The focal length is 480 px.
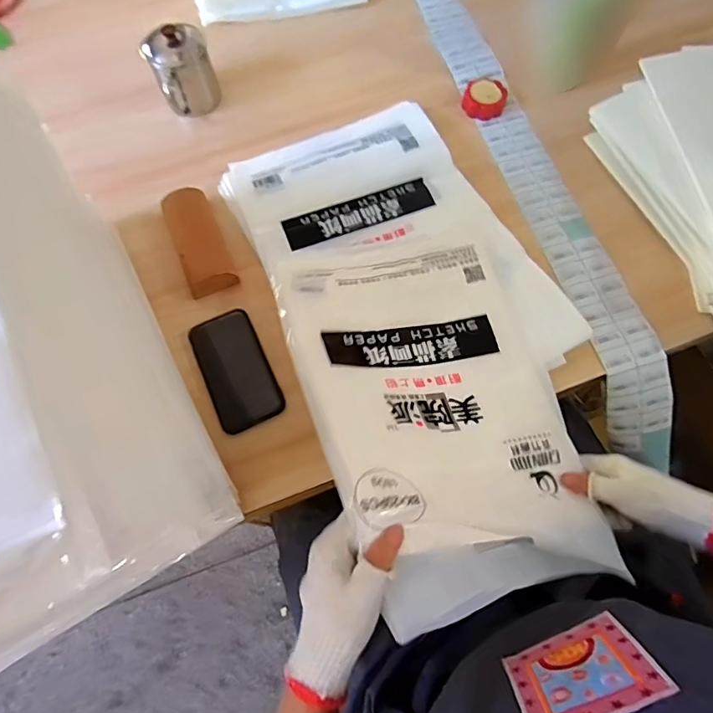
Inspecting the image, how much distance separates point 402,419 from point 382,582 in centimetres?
16.9

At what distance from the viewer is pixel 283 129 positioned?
777 millimetres

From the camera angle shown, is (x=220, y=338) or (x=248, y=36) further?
(x=248, y=36)

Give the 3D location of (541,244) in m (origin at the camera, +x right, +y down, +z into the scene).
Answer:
(0.248, -0.150, 0.639)

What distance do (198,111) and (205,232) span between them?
0.245m

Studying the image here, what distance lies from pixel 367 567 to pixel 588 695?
5.98 inches

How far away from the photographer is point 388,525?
1.239 feet

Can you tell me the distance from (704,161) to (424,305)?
524 millimetres

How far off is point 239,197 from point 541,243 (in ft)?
1.343

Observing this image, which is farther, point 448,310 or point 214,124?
point 214,124

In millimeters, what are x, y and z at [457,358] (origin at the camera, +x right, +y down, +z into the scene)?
(116, 2, 553)

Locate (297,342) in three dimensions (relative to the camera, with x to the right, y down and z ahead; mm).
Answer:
(-62, -15, 512)

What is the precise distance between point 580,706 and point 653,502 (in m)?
0.247

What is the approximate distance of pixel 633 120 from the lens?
618 mm

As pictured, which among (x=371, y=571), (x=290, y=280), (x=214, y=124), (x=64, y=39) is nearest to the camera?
(x=371, y=571)

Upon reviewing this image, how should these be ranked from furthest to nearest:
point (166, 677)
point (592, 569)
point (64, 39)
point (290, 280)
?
point (166, 677) > point (64, 39) > point (290, 280) > point (592, 569)

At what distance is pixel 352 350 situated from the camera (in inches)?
21.09

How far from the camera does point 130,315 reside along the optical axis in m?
0.485

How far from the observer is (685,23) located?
0.959 metres

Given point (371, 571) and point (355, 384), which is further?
point (355, 384)

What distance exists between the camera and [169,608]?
3.952ft

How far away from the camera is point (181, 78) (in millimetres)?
710

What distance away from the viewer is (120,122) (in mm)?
788
